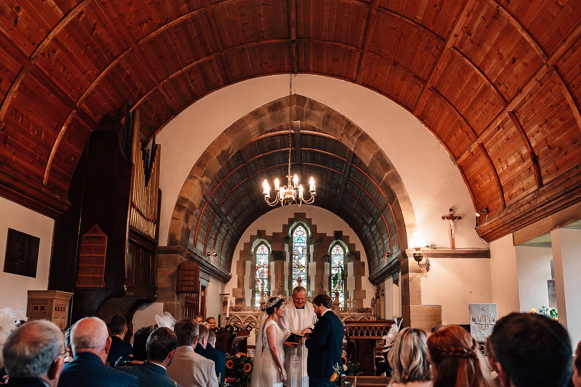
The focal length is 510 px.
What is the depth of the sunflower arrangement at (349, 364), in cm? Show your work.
Edges: (344, 350), (348, 375)
Physical span ≈ 31.3 cm
Apparent span = √((348 − 344)² + (375 − 350)²) = 25 px
Distance = focal length × physical span ÷ apparent span = 510 × 31.3 ÷ 25 = 638.5 cm
